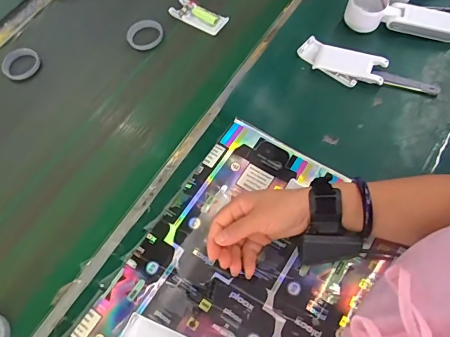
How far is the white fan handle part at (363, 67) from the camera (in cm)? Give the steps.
Edge pixels: (296, 51), (437, 93)
True size ≈ 21.9 cm
Apparent size = √((437 - 296)² + (93 - 51)²) = 147 px
Focal length ≈ 400 px
Distance = focal length · true size / apparent size = 400 · 21.9 / 147 = 59.6 cm
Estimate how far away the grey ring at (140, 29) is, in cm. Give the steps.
Edge pixels: (125, 35), (163, 35)
True size ≈ 6.6 cm
Apparent size = 163 - 125 = 38 px
Distance = focal length · true size / apparent size = 400 · 6.6 / 38 = 69.5 cm
